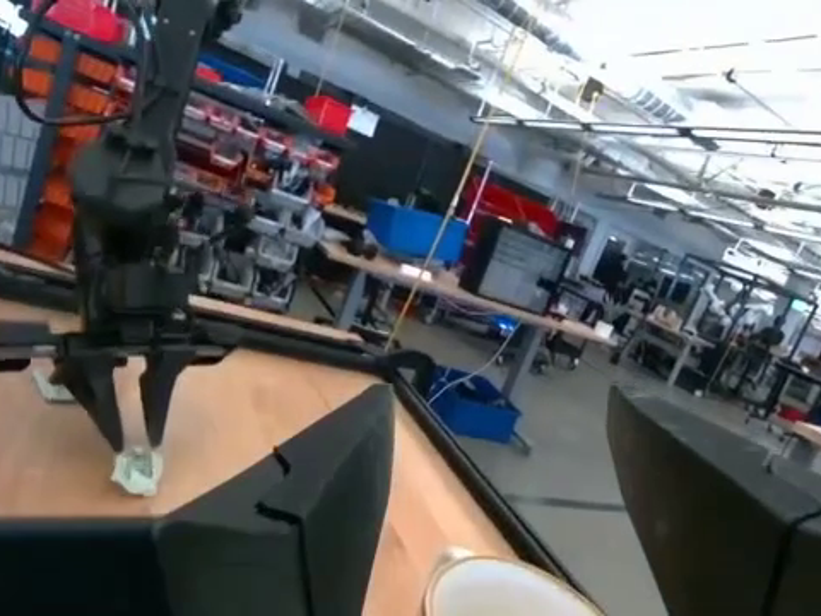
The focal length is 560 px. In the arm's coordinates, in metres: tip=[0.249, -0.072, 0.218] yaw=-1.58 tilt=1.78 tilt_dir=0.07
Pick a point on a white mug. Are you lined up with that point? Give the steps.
White mug: at (479, 584)
Spot straight below the gripper: below the image
Gap right in the image ≈ 0.045 m
Gap up in the image ≈ 0.118 m
Image right, in the arm's axes = (cos(yaw), sin(yaw)) = (cos(-1.58), sin(-1.58)) = (-0.009, -1.000)
Image up, in the arm's axes = (-sin(yaw), cos(yaw)) = (1.000, -0.009)
Move = gap right * image right + gap up * image up = 0.045 * (-0.009, -1.000) + 0.118 * (1.000, -0.009) = (0.118, -0.046) m
Goal = tip + move = (0.249, -0.072) + (0.118, -0.046) = (0.367, -0.118) m
Distance to move = sqrt(0.118^2 + (-0.046)^2) = 0.127 m
Lined up (within 0.02 m)? 0.127 >= 0.02, so no
